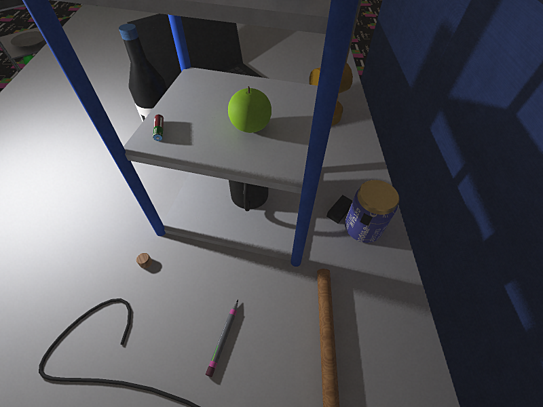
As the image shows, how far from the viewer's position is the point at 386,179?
74.2 cm

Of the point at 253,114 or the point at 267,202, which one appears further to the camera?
the point at 267,202

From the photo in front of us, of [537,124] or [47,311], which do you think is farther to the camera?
[537,124]

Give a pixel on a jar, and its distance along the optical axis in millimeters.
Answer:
(371, 210), 548 millimeters

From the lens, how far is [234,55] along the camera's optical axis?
1006 millimetres

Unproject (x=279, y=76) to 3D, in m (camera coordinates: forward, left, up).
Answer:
(1.011, -0.029, 0.429)

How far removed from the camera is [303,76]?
1.013m

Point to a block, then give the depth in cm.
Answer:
(339,209), 66.3 cm

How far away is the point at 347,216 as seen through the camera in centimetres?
63.0

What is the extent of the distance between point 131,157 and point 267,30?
39.54 inches

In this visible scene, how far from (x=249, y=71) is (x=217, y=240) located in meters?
0.652

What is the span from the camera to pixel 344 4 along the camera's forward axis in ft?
0.739

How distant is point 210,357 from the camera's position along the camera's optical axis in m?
0.499

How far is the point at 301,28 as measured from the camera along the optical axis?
255 millimetres

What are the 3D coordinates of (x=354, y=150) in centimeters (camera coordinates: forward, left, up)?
(80.2, -22.3, 14.1)

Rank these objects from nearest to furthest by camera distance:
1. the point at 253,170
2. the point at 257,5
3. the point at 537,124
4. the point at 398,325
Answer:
the point at 257,5
the point at 253,170
the point at 398,325
the point at 537,124

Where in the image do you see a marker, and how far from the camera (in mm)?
[222, 341], 503 mm

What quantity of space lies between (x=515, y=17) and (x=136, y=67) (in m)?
0.829

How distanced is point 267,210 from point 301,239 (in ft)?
0.557

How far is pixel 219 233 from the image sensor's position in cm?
62.8
